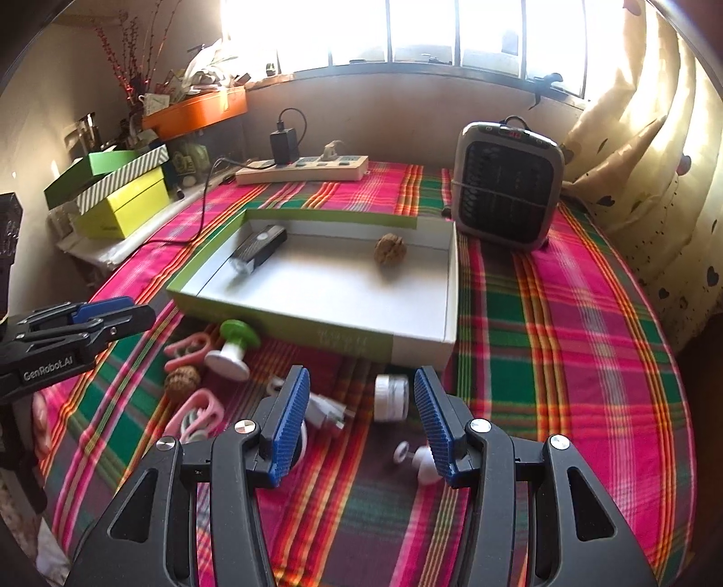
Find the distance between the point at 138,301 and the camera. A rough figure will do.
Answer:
254 millimeters.
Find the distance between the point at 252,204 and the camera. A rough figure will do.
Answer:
395 millimeters.
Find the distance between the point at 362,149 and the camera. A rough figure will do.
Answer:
557 millimeters.
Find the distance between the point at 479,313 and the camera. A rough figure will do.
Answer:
217 millimeters.
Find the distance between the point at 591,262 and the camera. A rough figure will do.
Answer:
265 millimeters.
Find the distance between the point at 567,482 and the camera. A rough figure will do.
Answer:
45 millimeters.
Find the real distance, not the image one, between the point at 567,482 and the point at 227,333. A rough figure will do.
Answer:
202 millimeters.
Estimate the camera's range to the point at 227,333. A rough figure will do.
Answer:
182 millimeters.
